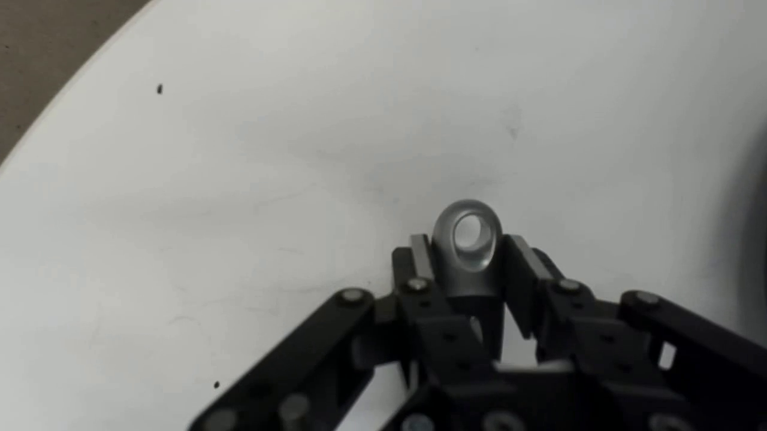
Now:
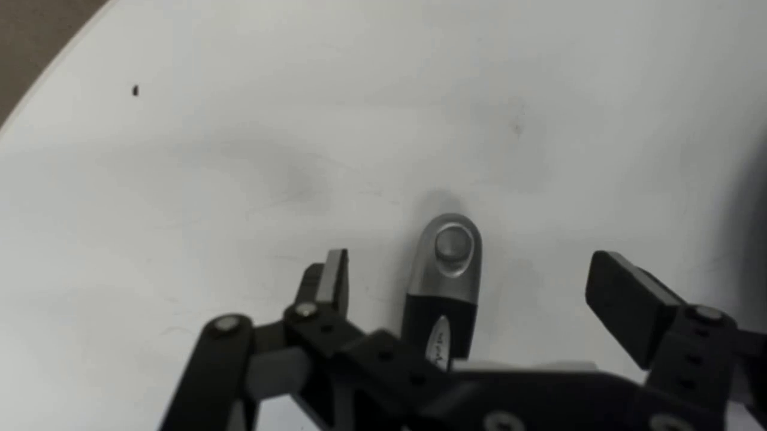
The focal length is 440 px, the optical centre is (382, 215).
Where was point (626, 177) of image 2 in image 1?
[620, 181]
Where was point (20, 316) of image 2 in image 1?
[36, 300]
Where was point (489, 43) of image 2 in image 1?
[487, 52]
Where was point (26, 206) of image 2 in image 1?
[52, 193]
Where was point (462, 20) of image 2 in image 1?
[461, 31]
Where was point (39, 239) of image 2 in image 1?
[61, 224]
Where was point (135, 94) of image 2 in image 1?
[159, 92]
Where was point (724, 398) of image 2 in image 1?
on the gripper
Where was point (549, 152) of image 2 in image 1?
[545, 155]
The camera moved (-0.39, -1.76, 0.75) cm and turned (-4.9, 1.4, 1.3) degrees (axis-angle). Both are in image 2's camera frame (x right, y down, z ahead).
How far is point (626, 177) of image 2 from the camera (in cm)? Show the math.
Same point in image 1: (620, 181)
Lens distortion: small
Without the rotation = (620, 181) rotated by (4.9, -1.4, -1.3) degrees = (607, 138)
Parallax in y = 138 - 177 = -39 px
Pixels from centre = 138 - 215 = -77 px
Depth = (focal length · move down - pixels from centre · move ahead) / parallax = (440 · (-1.76) - (-77) · 0.75) / (-39) = (-774.4 - (-57.75)) / (-39) = -716.65 / (-39) = 18.4 cm
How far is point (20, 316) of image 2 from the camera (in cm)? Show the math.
Same point in image 1: (36, 300)
Lens distortion: small
Without the rotation = (36, 300) rotated by (4.9, -1.4, -1.3) degrees = (25, 271)
Parallax in y = 271 - 316 = -45 px
Pixels from centre = 271 - 215 = 56 px
Depth = (focal length · move down - pixels from centre · move ahead) / parallax = (440 · (-1.76) - 56 · 0.75) / (-45) = (-774.4 - 42) / (-45) = -816.4 / (-45) = 18.1 cm
